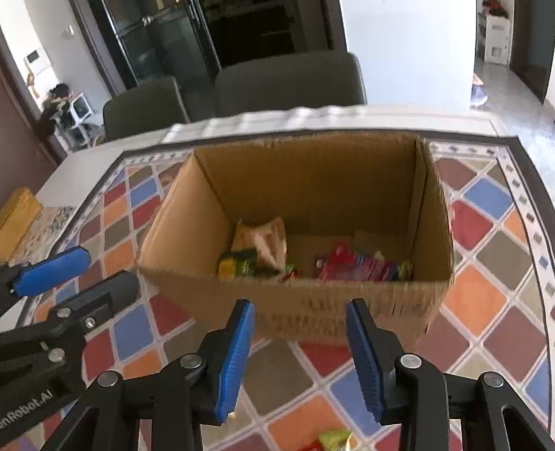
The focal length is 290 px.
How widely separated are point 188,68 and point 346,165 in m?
1.639

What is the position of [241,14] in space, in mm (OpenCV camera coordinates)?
(-459, -2379, 2616)

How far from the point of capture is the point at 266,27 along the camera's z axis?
2.711 meters

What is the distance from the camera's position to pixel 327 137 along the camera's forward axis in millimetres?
249

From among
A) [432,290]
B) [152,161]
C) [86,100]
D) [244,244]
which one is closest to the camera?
[432,290]

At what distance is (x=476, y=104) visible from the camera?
4.325ft

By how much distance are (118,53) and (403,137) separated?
1986mm

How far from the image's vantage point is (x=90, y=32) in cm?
124.6

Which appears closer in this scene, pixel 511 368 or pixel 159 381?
pixel 159 381

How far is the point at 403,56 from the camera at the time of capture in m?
1.036

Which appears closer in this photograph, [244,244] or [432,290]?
[432,290]

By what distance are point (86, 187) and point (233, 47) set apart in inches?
119.93

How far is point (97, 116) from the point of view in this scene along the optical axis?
1.700 m

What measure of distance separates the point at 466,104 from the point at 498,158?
1.026m

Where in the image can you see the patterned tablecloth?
(493, 295)

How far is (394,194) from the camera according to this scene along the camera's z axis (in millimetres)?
280

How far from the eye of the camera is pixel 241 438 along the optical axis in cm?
23.2

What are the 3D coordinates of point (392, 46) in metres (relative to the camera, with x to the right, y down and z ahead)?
(0.485, -0.791, 1.017)
